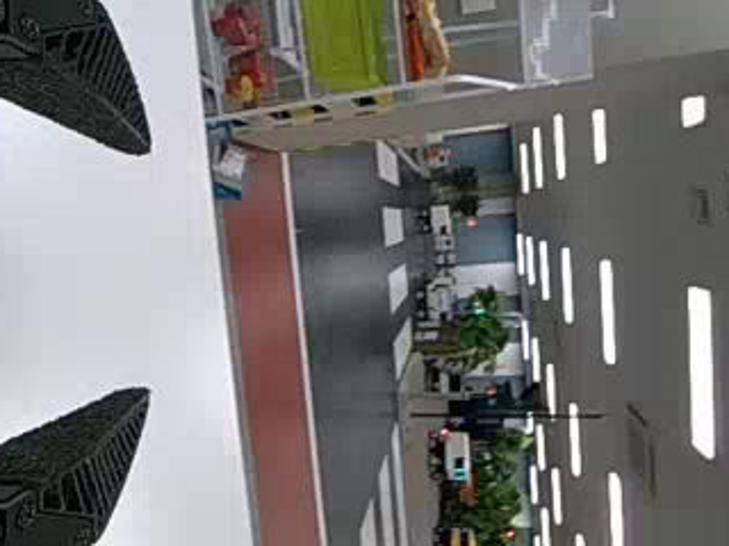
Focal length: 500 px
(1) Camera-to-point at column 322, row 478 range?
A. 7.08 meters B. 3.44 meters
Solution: B.
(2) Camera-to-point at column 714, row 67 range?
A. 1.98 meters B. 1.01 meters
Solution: A.
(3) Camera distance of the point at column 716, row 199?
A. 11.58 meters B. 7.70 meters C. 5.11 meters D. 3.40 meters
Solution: D.
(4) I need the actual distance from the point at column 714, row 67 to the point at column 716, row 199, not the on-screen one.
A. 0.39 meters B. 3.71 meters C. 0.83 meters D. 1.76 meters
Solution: D.
